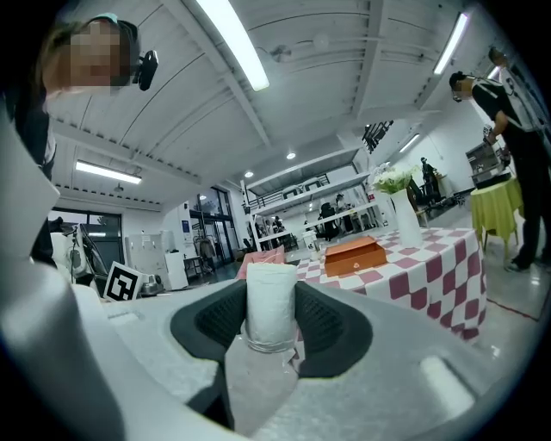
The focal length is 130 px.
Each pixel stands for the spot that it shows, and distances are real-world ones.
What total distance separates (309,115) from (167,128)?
7.926ft

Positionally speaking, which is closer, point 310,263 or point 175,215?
point 310,263

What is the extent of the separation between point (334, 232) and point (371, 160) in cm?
187.0

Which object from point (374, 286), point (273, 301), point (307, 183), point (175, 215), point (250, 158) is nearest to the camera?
point (273, 301)

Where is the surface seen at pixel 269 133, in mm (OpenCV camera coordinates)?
(-77, -1659, 2296)

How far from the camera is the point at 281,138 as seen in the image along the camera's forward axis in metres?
2.46

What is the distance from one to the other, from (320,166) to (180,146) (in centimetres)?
243.1

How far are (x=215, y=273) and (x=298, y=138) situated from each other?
5000 millimetres

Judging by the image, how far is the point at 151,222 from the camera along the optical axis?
3119 mm

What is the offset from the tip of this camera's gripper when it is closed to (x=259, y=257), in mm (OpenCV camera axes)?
(-181, 485, 1667)

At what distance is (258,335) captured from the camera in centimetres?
8.1

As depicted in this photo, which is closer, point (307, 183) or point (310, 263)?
point (310, 263)

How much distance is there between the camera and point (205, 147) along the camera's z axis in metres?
2.11

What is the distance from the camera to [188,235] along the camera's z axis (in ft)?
14.23

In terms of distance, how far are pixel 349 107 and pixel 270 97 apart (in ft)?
5.29

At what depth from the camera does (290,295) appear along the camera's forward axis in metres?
0.09

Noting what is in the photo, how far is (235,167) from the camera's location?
277.3 cm

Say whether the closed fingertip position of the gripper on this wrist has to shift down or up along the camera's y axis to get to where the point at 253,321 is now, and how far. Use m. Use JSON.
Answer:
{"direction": "down", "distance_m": 0.027}

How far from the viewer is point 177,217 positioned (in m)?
4.09

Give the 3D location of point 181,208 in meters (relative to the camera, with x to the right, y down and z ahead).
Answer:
(-3.450, -0.365, 4.320)

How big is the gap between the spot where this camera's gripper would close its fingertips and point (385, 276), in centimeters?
41.8

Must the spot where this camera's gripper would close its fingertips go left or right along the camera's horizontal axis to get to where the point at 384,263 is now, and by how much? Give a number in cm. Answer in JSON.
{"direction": "right", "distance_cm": 41.6}

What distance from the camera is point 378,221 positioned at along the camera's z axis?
1828mm

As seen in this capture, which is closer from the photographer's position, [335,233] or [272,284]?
[272,284]

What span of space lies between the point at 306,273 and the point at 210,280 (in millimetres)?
4016

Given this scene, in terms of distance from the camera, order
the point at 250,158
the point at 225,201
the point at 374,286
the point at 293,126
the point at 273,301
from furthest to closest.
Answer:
the point at 225,201 → the point at 250,158 → the point at 293,126 → the point at 374,286 → the point at 273,301

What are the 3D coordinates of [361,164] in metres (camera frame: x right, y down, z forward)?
(1.512, -0.921, 1.900)
